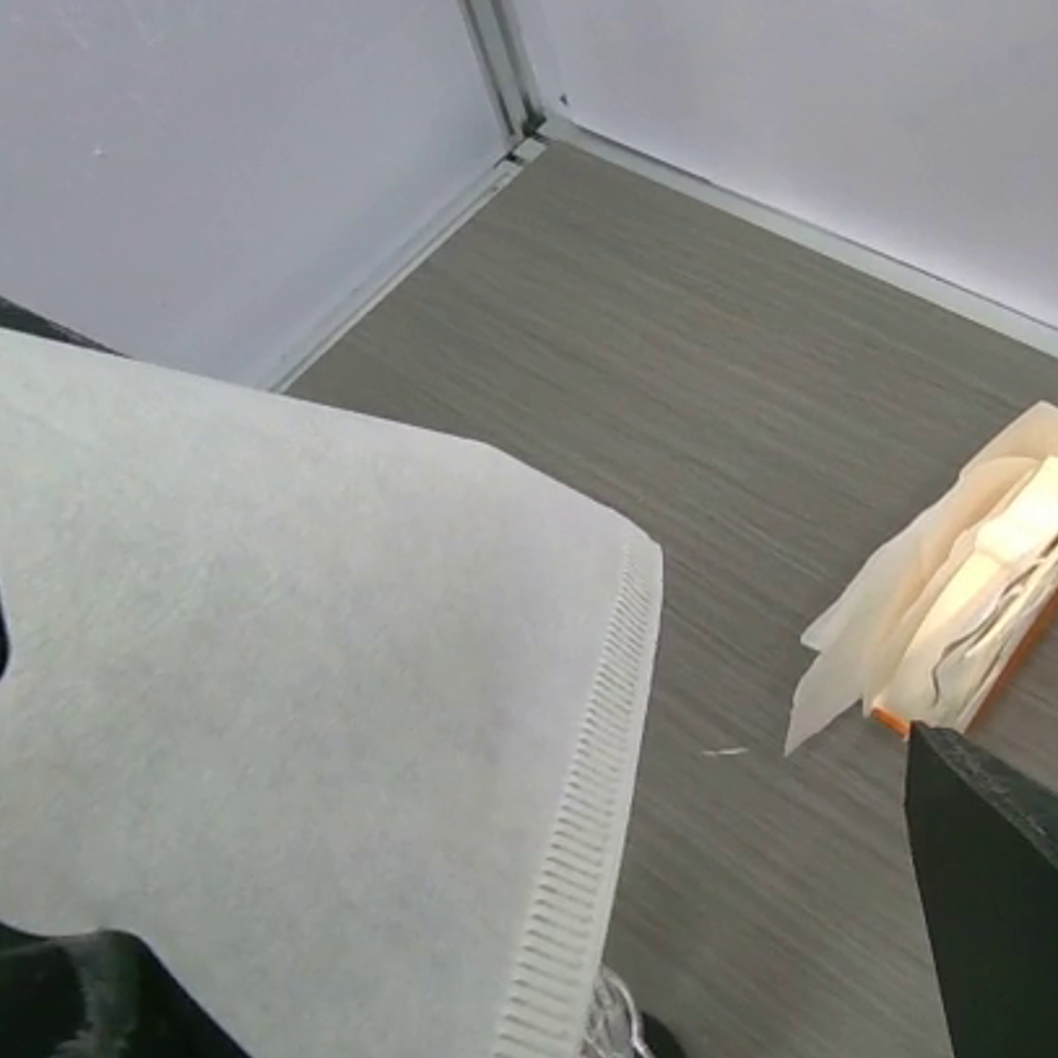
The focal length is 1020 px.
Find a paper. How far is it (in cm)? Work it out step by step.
Position in the image: (916, 643)
Edges: (900, 534), (1009, 659)
Size in the image = √((1009 - 900)² + (659 - 534)²) = 166 px
Real size ≈ 7.4 cm
Distance from the camera = focal length · real size / size in the image = 1020 · 7.4 / 166 = 45.5 cm
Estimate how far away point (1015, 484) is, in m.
0.47
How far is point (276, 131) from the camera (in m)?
0.70
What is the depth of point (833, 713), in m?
0.52
